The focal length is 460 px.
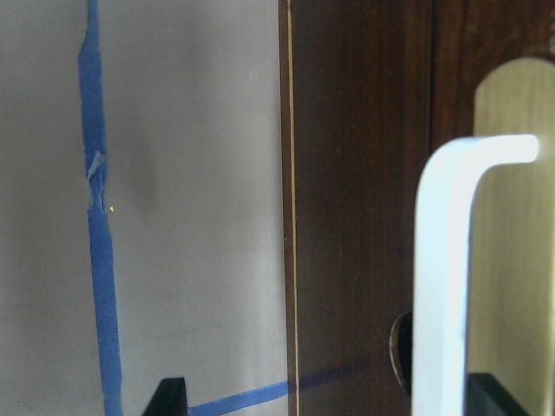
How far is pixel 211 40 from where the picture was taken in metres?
0.241

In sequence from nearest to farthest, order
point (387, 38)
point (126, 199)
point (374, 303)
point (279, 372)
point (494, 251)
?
point (494, 251) → point (387, 38) → point (374, 303) → point (126, 199) → point (279, 372)

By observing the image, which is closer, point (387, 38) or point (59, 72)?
point (387, 38)

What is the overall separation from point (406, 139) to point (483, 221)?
0.050 meters

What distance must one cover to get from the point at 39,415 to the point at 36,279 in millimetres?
67

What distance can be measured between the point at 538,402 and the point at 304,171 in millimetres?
153

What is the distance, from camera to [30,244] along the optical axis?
0.695 ft

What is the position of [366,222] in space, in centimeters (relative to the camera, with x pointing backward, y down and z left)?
(-20.4, 0.6, -4.0)

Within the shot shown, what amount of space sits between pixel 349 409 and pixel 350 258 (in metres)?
0.079

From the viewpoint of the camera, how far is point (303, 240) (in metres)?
0.255

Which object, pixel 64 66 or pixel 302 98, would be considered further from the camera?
pixel 302 98

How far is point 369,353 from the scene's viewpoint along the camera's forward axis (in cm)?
21.0

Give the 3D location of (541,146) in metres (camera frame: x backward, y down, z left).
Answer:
(-0.124, -0.017, -0.072)

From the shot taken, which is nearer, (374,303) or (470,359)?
(470,359)

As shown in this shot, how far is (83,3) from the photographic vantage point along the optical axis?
21.2 cm

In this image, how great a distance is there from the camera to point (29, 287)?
0.700ft

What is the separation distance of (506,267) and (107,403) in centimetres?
20.3

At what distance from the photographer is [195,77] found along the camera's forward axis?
239mm

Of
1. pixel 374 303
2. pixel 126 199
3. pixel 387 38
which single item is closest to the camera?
pixel 387 38

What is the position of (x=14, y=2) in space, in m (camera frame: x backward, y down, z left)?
(-0.200, -0.088, 0.112)

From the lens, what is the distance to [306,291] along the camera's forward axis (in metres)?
0.256

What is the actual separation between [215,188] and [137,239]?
4.8cm

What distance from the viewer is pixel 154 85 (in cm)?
23.0
